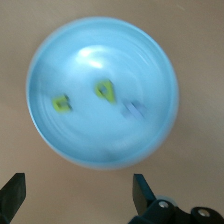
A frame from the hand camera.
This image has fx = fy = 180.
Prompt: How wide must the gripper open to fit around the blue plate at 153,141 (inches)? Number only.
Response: 7.9

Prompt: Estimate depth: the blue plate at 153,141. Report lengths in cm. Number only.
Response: 25.0

